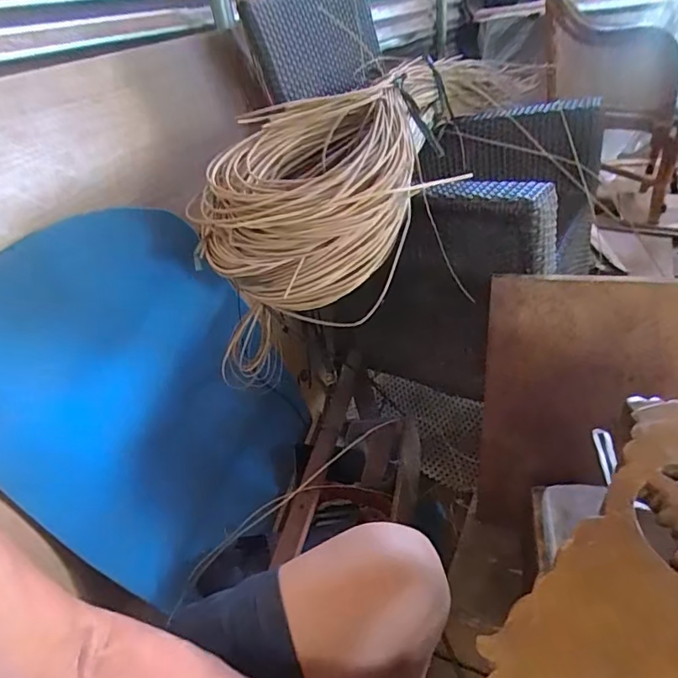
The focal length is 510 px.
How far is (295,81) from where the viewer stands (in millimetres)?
1202

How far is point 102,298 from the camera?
0.819 m

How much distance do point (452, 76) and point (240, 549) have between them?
3.285 feet

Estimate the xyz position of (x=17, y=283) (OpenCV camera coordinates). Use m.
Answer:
(-0.478, -0.082, 0.741)

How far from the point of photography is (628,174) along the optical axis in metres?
2.127

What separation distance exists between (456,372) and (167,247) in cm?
64.5

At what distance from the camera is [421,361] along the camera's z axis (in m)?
1.120

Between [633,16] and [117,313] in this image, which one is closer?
[117,313]

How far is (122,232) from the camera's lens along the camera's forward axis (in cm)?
78.7

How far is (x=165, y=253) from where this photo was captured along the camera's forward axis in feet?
2.740

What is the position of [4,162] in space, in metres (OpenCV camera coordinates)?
(-0.471, -0.248, 0.703)

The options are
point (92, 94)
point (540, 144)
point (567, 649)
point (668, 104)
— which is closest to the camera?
point (567, 649)

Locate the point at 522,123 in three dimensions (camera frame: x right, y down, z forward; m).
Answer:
(0.380, -0.447, 1.072)

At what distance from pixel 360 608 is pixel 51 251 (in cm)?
65.7

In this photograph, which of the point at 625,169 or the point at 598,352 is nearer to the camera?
the point at 598,352

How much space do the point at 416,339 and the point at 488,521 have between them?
37.5cm

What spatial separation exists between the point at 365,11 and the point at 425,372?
817 millimetres

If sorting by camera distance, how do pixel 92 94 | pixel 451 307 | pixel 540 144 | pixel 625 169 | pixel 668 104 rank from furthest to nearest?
pixel 625 169 → pixel 668 104 → pixel 540 144 → pixel 451 307 → pixel 92 94

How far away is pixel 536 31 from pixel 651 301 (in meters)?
1.594

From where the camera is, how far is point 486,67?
1186 mm

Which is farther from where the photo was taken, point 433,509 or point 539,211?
point 433,509

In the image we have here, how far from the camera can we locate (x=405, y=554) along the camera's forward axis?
0.469 m

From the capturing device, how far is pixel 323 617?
1.454ft
